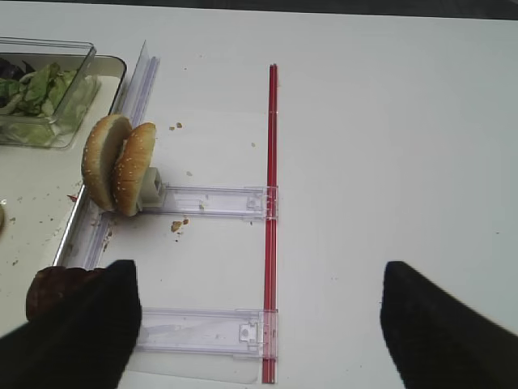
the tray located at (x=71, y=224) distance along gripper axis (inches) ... 9
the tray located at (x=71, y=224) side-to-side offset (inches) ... left 7
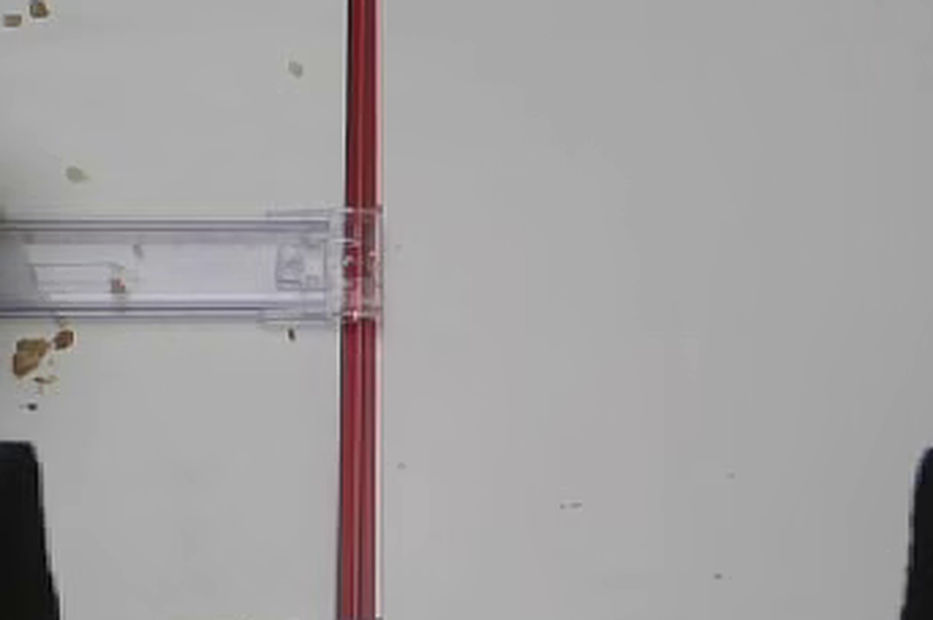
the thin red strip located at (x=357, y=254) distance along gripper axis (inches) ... 11
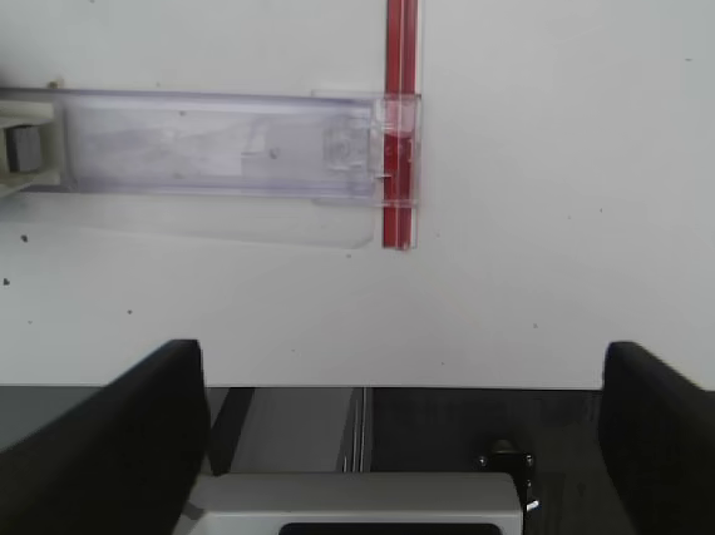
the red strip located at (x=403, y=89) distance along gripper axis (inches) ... 4
